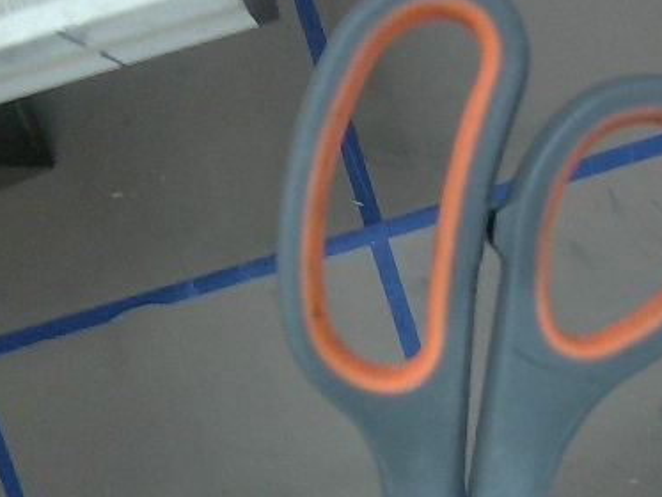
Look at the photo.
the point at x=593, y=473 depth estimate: 0.420 m
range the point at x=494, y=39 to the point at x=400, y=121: 0.284 m
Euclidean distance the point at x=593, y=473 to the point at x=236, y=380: 0.196 m
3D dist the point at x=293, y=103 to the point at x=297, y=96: 0.004 m
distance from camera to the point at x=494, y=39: 0.142 m
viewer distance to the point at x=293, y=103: 0.434 m
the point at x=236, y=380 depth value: 0.449 m
